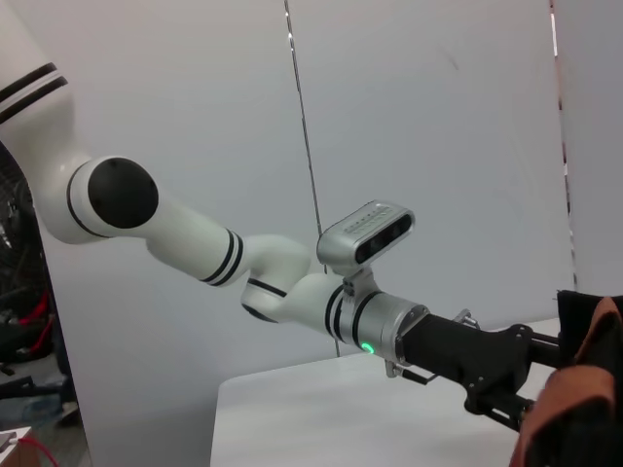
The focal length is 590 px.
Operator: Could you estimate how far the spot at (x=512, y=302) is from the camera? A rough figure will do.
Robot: 38 inches.
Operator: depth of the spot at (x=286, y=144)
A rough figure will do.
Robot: 34 inches.
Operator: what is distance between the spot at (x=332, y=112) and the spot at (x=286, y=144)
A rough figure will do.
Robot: 3 inches.
